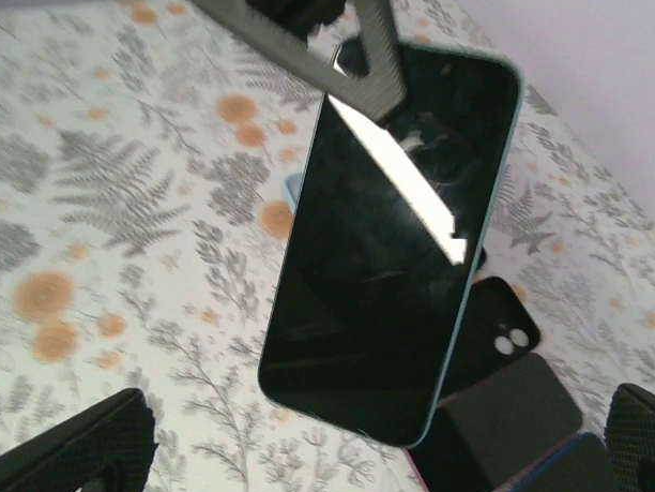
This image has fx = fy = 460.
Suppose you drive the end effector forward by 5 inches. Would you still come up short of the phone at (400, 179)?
no
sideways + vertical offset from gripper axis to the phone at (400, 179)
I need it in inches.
right: 0.2 inches and up: 1.0 inches
